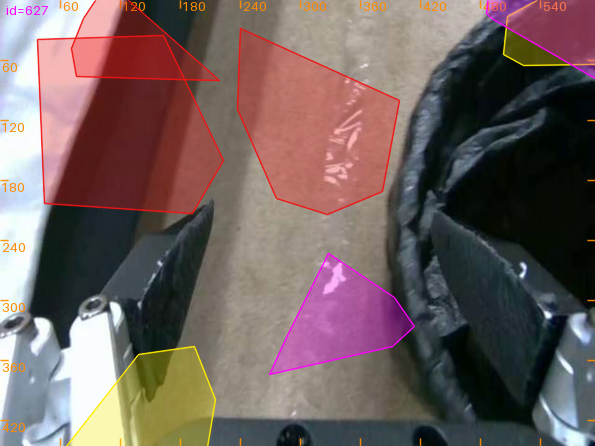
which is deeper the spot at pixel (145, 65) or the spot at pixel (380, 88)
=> The spot at pixel (380, 88) sits farther back.
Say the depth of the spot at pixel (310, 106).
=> 524 millimeters.
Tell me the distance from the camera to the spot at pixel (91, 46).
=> Depth: 205 millimeters.
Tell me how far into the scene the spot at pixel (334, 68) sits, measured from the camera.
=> It's about 534 millimeters away.
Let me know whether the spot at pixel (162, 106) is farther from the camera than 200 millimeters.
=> yep
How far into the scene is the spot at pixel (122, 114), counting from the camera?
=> 251 millimeters, roughly.
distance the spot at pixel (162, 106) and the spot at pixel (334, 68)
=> Close to 328 millimeters.
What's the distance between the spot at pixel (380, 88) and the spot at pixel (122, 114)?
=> The distance is about 396 millimeters.
